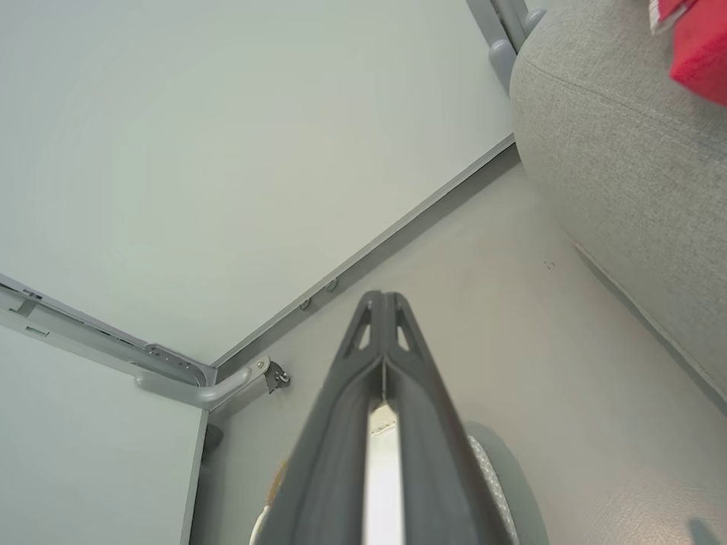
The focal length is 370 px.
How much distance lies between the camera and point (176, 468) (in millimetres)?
752

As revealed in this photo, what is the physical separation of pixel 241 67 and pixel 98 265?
49.2 centimetres

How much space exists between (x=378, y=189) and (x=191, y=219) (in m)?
0.366

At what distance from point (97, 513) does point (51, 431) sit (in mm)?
158

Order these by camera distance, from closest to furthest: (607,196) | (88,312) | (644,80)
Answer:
(644,80) → (607,196) → (88,312)

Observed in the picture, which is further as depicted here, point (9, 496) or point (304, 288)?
point (304, 288)

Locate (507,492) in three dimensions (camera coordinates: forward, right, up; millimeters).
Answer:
(456, 180, -274)

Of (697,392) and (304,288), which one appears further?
(304,288)

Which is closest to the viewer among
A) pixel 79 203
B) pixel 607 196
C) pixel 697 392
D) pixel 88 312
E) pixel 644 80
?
pixel 644 80

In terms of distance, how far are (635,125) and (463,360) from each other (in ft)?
1.426

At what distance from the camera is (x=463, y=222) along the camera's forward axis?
0.772 metres

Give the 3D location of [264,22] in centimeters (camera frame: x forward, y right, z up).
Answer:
(53.7, -14.4, 36.7)

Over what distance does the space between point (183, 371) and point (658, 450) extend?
0.956m

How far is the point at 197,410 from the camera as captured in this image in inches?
34.05

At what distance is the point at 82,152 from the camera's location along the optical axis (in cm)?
60.7

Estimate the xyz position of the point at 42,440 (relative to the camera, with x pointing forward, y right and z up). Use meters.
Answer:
(0.603, -0.529, -0.277)

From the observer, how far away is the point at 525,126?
0.370m

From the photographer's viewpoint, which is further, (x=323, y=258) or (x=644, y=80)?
(x=323, y=258)

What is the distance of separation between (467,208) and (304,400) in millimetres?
536

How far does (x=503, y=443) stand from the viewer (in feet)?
1.612

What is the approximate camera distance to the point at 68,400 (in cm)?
67.0

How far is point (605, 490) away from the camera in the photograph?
0.396 metres

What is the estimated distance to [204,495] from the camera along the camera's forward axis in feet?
2.805
